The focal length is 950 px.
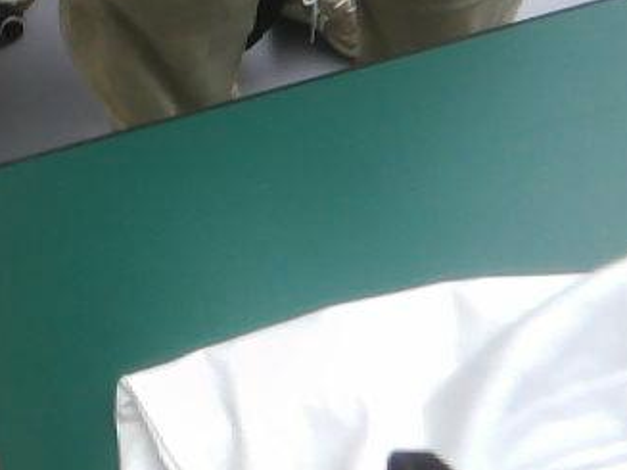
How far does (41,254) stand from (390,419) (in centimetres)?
15.3

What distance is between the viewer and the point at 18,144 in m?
1.610

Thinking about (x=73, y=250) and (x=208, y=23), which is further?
(x=208, y=23)

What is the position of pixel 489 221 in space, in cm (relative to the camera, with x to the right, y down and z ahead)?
(6.4, -0.5, 36.1)

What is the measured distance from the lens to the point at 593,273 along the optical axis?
0.345m

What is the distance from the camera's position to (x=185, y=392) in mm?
330

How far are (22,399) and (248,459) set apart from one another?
3.49 inches

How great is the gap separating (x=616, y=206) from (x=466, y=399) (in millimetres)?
95

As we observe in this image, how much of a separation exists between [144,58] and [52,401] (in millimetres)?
513

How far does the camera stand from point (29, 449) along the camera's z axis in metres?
0.326

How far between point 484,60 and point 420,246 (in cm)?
9.2

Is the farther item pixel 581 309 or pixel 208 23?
pixel 208 23

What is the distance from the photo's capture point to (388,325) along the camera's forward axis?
0.339 m

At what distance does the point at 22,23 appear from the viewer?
1746 mm

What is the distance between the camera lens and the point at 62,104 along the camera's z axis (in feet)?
5.425

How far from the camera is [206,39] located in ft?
2.586

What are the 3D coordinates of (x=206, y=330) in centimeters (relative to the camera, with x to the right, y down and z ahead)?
(-3.9, 3.5, 34.6)

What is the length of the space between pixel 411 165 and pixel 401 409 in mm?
103

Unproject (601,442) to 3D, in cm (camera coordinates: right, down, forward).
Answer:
(8.9, 6.6, 31.3)

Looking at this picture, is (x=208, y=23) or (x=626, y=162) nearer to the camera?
(x=626, y=162)

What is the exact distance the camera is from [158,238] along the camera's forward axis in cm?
36.9
